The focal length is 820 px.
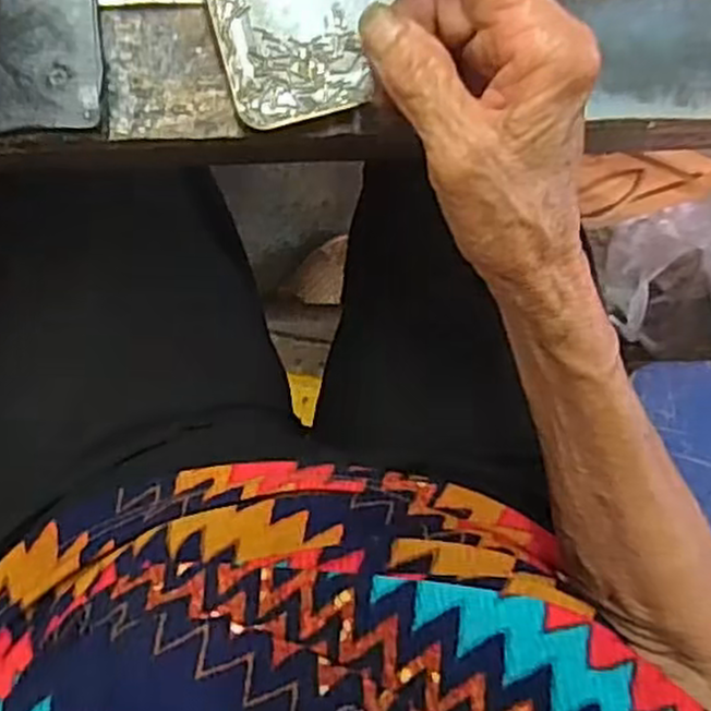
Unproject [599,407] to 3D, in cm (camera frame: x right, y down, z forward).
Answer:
(8.4, 1.7, 29.8)

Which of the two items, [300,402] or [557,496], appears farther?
[300,402]

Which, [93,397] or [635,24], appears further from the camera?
[93,397]

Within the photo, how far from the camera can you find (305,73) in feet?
1.024

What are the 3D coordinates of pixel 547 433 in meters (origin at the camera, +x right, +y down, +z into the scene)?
(0.075, 0.030, 0.336)

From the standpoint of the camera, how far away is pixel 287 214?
1.034 metres

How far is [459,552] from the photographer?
0.344 m

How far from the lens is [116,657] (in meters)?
0.281

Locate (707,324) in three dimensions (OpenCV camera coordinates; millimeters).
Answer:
(422, -41, 1046)

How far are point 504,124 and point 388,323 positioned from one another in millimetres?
232

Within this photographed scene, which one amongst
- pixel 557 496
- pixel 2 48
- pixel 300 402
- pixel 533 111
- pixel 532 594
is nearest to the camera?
pixel 533 111

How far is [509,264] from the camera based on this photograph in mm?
267

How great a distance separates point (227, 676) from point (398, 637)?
2.43 inches

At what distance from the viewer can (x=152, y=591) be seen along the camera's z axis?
0.310m

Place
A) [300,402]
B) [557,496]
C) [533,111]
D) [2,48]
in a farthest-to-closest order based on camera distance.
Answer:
[300,402] > [557,496] > [2,48] > [533,111]

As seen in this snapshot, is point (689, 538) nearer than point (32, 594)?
Yes

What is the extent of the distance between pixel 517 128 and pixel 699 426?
790mm

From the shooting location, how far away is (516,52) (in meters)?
0.244

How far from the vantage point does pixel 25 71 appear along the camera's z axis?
11.13 inches

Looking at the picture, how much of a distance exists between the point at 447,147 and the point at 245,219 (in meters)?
0.821

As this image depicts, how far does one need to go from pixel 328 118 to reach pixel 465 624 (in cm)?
19.3

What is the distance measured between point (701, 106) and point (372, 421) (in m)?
0.224

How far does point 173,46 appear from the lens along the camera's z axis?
0.305 m
